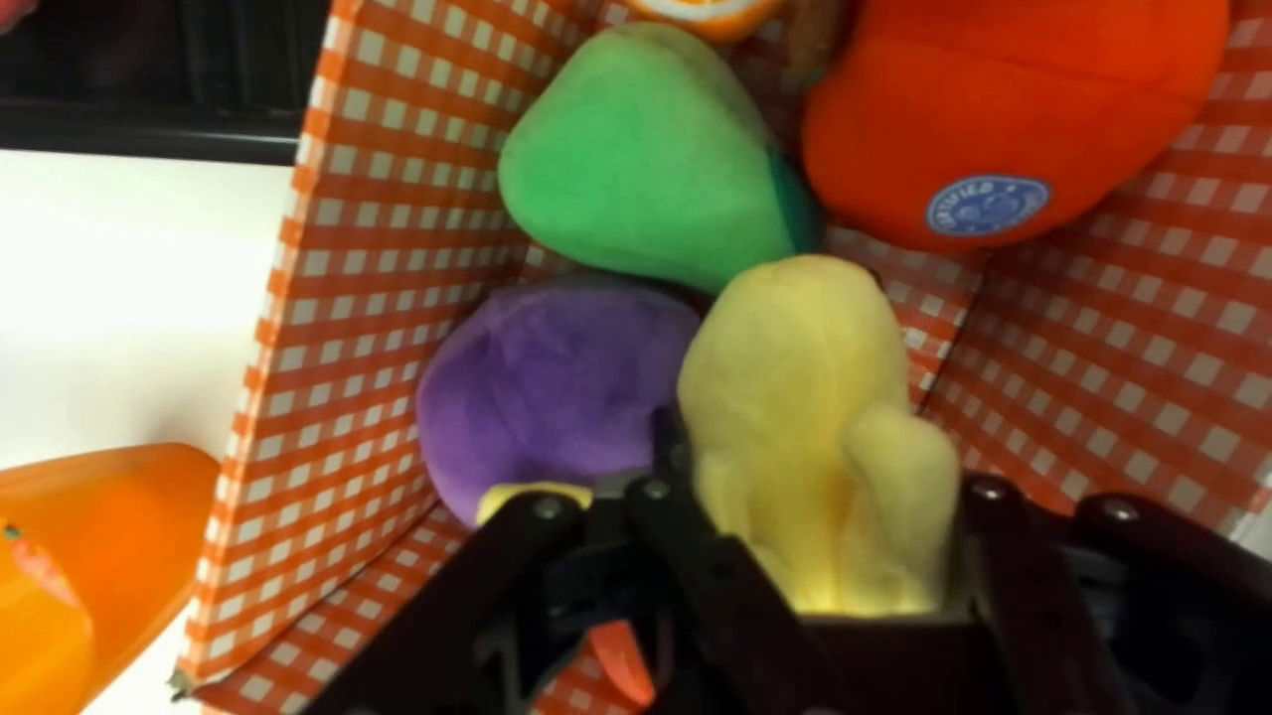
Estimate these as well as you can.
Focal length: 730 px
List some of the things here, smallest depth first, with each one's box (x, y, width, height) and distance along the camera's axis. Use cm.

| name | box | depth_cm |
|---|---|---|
| orange plastic object | [803, 0, 426, 251] | 13.5 |
| red checkered box | [178, 0, 1094, 713] | 15.3 |
| green plush toy | [499, 23, 324, 270] | 15.6 |
| purple plush toy | [416, 276, 284, 250] | 17.0 |
| orange plastic object | [0, 445, 219, 270] | 20.6 |

